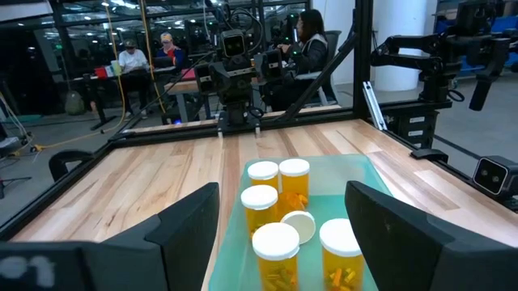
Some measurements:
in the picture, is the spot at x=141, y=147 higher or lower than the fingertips Higher
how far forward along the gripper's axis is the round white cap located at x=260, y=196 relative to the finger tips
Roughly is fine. 19cm
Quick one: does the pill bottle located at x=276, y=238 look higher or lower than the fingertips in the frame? Lower
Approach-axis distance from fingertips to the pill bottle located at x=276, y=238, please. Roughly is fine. 11cm
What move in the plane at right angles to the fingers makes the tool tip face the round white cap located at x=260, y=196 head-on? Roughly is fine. Left 1cm, then down 11cm
